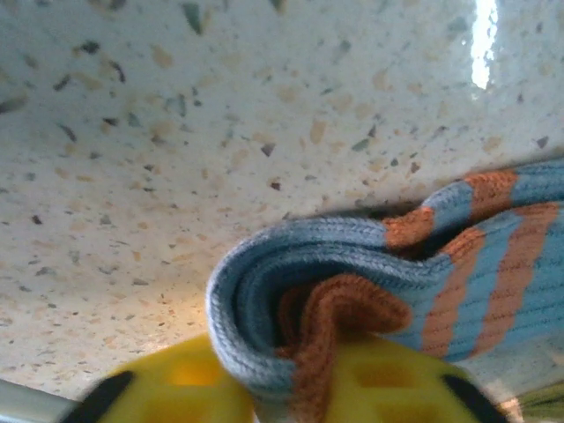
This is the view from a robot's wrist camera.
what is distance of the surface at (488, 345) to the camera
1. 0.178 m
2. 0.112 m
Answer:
2.
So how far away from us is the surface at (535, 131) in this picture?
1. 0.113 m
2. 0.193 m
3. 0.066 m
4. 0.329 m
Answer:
3.
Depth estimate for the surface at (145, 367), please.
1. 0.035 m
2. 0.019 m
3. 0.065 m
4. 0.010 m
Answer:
3.
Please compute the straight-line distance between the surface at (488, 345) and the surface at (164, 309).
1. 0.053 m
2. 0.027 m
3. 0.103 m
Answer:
3.
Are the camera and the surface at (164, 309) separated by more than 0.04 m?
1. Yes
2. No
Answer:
1.
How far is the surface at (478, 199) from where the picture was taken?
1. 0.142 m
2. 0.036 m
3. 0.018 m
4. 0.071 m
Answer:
4.
